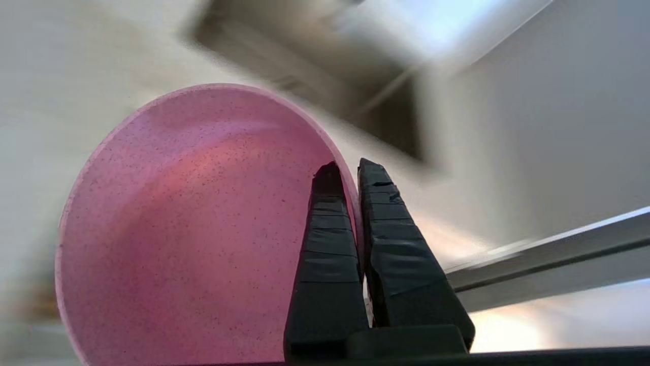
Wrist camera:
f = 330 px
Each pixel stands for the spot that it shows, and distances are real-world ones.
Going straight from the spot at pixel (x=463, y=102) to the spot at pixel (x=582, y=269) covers 0.49 meters.
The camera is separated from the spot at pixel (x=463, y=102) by 0.89 meters.
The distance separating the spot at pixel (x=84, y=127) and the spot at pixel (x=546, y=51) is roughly 0.88 meters.
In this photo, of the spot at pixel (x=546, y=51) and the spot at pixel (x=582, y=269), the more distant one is the spot at pixel (x=546, y=51).
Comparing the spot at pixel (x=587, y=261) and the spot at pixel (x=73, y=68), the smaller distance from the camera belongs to the spot at pixel (x=73, y=68).
